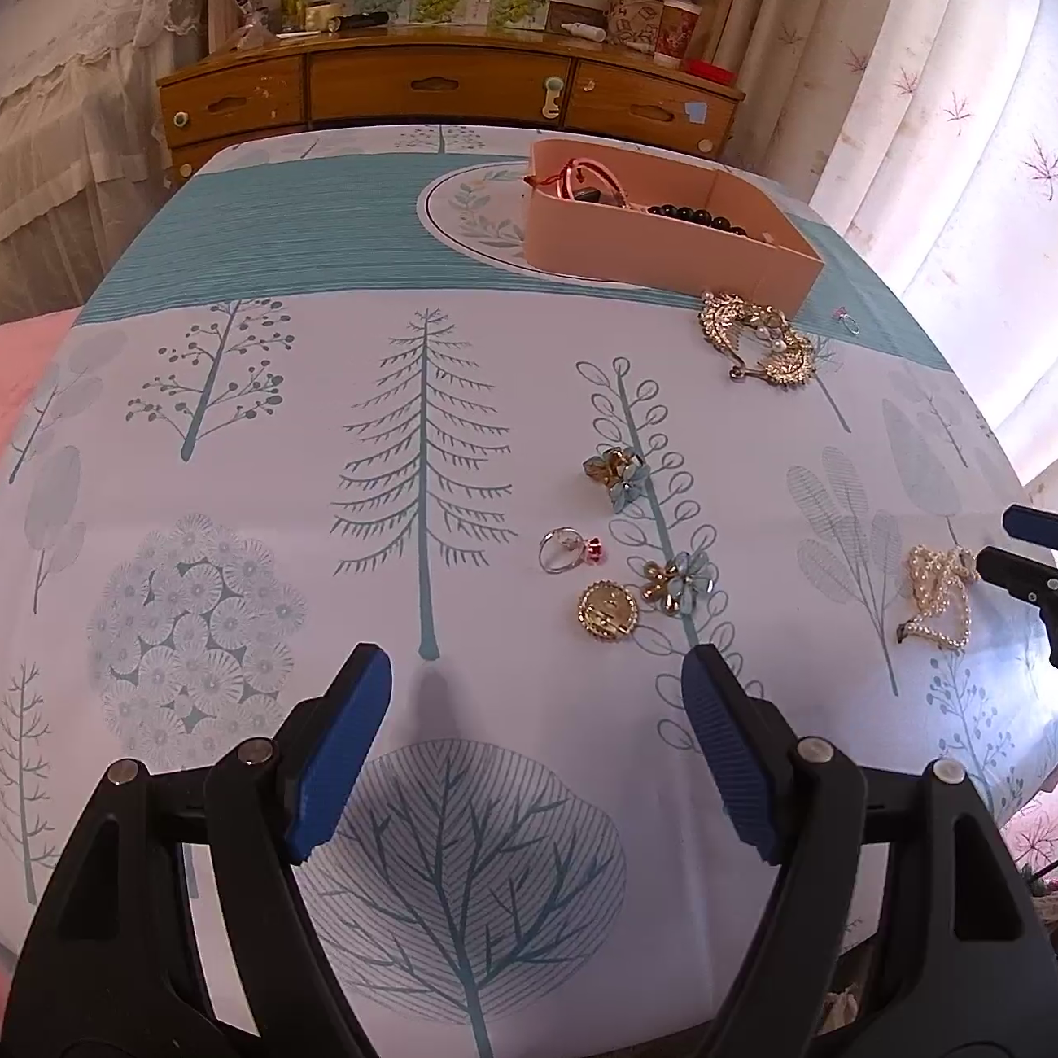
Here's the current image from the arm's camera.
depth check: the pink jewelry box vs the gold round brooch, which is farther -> The pink jewelry box
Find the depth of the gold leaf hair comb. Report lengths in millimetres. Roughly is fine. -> 249 mm
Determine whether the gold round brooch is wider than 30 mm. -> No
